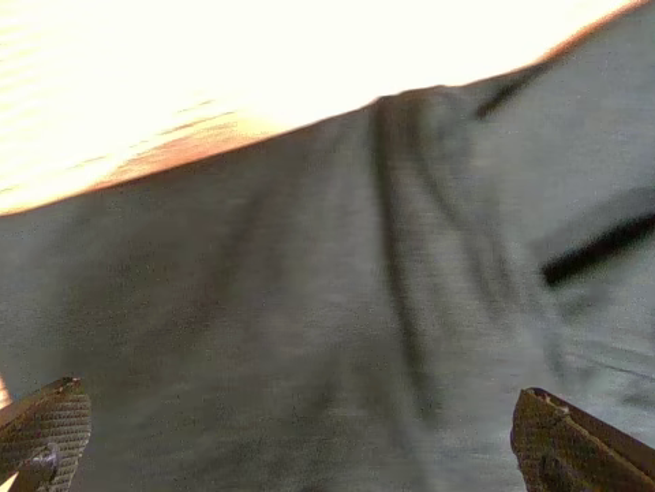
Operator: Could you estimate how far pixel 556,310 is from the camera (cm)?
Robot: 19.6cm, roughly.
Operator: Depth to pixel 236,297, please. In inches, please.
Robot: It's roughly 7.0in from the lens.
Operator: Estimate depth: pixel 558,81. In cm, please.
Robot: The camera is 17.3cm from pixel 558,81.
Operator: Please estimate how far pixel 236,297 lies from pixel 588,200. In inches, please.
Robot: I get 5.9in.
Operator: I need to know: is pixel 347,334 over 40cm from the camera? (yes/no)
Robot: No
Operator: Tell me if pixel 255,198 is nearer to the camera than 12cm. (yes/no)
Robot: No
